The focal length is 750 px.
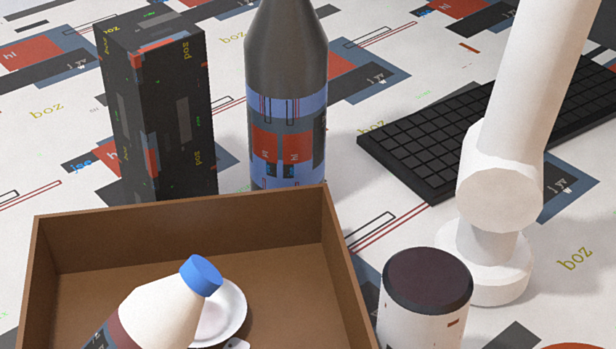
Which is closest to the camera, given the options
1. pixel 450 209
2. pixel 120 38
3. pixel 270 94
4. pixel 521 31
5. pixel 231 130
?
pixel 521 31

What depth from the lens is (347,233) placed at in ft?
2.460

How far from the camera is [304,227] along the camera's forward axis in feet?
2.354

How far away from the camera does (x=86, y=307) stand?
66.9 centimetres

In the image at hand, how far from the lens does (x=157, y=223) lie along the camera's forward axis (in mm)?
681

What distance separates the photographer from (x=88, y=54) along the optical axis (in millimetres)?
1009

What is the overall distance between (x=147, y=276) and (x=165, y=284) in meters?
0.176

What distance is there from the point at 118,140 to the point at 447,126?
375mm

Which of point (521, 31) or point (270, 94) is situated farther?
point (270, 94)

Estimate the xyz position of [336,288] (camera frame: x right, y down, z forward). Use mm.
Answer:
(26, 102, 674)

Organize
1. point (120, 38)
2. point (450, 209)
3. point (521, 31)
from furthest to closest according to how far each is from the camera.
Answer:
point (450, 209) > point (120, 38) > point (521, 31)

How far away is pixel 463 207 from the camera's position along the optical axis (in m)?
0.619

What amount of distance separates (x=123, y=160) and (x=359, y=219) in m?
0.241

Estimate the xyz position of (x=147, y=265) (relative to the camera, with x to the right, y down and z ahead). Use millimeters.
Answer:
(-152, 85, 709)

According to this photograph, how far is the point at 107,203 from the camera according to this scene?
0.780m

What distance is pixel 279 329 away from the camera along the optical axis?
0.652 metres

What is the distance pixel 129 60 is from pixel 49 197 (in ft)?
0.817

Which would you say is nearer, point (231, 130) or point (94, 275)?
point (94, 275)

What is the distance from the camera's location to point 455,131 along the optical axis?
0.855 meters

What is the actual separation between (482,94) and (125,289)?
0.484 meters

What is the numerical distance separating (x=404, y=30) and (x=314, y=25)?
0.449 metres

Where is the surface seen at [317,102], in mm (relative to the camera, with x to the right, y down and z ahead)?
(9, -65, 681)

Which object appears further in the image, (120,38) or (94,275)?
(94,275)
